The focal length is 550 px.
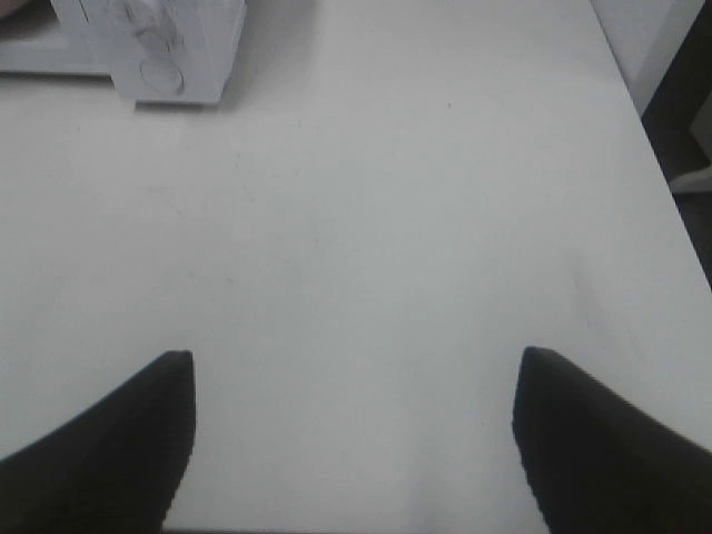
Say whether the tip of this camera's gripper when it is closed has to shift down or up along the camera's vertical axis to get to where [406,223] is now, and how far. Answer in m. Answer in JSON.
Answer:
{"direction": "up", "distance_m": 0.050}

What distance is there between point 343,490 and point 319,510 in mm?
17

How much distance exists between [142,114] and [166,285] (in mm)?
200

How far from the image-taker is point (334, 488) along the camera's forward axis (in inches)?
13.01

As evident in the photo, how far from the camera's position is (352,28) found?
2.040ft

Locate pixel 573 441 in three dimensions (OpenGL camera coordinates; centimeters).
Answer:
(3.7, -3.3, -9.5)

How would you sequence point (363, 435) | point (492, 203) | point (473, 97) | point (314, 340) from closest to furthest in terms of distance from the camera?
point (363, 435) < point (314, 340) < point (492, 203) < point (473, 97)

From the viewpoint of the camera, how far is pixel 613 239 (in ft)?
1.471

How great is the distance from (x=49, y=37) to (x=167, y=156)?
146 millimetres

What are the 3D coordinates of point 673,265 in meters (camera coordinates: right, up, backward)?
(0.246, -0.016, -0.435)

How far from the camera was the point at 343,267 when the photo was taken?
0.427m

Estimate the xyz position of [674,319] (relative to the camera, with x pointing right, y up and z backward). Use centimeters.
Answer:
(23.0, -5.4, -40.5)

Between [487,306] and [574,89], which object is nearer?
[487,306]

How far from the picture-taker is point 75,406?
0.360 metres

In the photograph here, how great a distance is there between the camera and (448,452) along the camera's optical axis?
1.129 ft

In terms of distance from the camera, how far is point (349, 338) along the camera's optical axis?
390 mm

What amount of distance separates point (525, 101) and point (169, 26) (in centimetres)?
33.5

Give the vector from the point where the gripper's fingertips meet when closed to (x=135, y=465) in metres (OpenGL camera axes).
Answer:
(-0.035, -0.004, 0.031)

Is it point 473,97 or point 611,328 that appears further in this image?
point 473,97

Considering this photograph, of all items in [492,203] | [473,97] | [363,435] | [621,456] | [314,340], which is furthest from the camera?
[473,97]

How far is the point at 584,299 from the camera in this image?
1.355 ft

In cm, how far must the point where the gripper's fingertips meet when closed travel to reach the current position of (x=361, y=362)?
26.3

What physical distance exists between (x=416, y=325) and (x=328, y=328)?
63 mm

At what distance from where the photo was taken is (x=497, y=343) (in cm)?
39.0

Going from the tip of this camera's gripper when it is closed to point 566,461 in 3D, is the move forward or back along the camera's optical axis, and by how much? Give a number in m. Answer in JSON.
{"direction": "back", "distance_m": 0.022}

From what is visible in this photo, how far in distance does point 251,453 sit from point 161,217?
21.0 cm

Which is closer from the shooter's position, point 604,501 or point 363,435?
point 604,501
